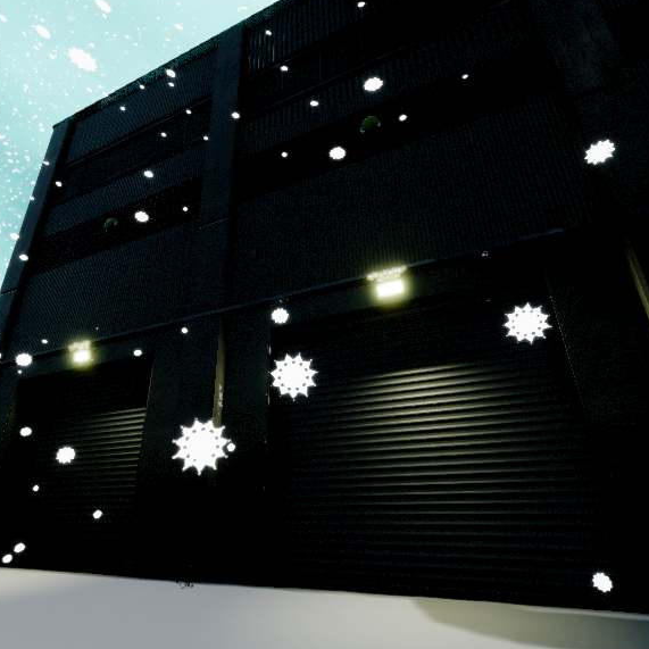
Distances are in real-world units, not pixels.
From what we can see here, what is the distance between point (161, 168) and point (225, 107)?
2.60 meters

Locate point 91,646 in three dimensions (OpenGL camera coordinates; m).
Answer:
(-2.38, -3.30, -3.68)

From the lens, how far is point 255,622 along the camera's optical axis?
4.08 m

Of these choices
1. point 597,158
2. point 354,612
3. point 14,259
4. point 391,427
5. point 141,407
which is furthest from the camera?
point 14,259

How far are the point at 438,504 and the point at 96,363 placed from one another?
27.8 ft

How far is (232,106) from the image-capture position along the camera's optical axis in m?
10.3

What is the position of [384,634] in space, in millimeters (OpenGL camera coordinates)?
(615, -3150, -3609)

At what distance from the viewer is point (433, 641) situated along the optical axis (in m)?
3.40

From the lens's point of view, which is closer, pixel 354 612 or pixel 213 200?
pixel 354 612

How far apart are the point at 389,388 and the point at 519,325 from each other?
521 cm

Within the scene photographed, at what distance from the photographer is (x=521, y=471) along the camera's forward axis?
5.15m

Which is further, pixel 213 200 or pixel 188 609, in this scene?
pixel 213 200

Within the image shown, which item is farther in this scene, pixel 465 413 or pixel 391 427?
pixel 391 427

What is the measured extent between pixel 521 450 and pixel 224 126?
10.4 m

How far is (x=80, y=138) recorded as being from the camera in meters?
14.0

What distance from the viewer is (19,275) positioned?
1176 cm

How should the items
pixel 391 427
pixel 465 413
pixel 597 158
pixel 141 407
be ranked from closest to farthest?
1. pixel 597 158
2. pixel 465 413
3. pixel 391 427
4. pixel 141 407

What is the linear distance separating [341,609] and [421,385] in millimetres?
3333

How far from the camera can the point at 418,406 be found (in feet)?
19.8

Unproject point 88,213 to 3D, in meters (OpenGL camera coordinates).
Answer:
(-7.57, 3.55, -11.85)

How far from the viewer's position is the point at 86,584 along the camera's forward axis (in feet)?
19.8

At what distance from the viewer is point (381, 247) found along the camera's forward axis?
7010 mm

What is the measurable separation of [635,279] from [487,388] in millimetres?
2514
